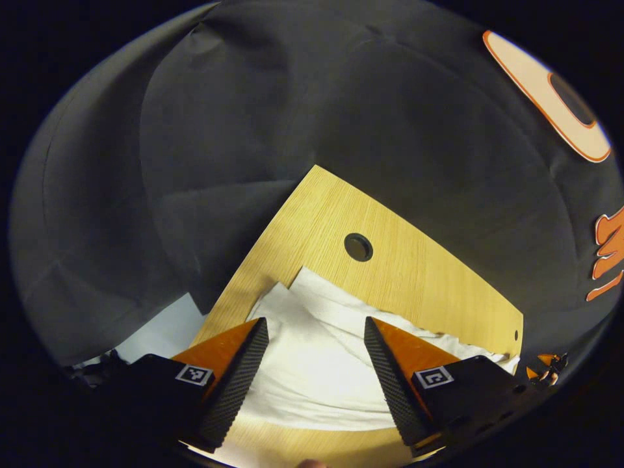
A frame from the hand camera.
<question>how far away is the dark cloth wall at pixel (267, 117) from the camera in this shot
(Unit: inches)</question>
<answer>10.9 in</answer>
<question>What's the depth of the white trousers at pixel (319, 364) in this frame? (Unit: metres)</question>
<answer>0.226 m</answer>
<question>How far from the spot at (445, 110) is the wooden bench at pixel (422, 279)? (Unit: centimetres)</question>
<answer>37.1 cm</answer>
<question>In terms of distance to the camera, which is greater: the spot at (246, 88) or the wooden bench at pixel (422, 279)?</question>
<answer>the wooden bench at pixel (422, 279)</answer>
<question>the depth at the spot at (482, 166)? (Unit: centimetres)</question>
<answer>23.9 cm</answer>
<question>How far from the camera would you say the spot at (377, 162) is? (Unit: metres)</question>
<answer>0.350 m</answer>
